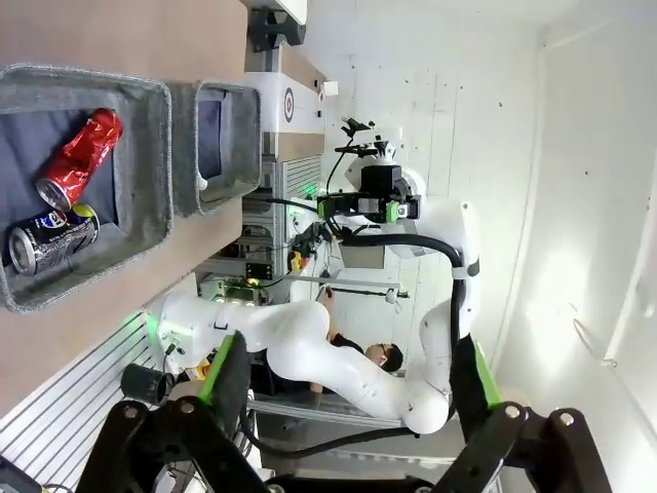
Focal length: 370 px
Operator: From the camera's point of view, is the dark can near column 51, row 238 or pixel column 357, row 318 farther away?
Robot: pixel column 357, row 318
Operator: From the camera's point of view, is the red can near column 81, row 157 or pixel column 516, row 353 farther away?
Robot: pixel column 516, row 353
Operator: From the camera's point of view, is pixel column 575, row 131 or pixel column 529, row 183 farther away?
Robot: pixel column 529, row 183
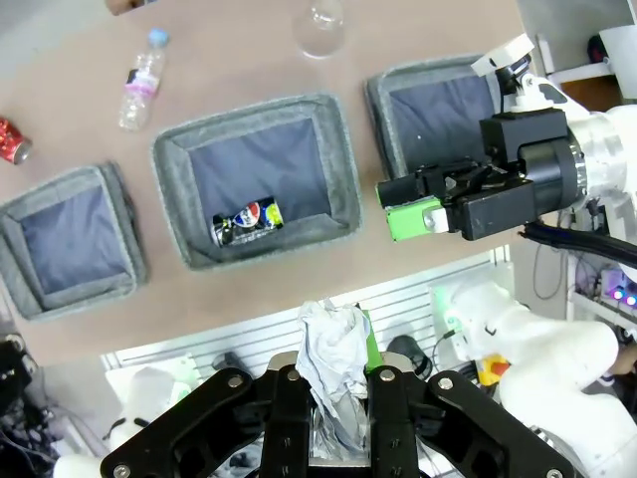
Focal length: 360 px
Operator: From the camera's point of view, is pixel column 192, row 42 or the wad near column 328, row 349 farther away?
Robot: pixel column 192, row 42
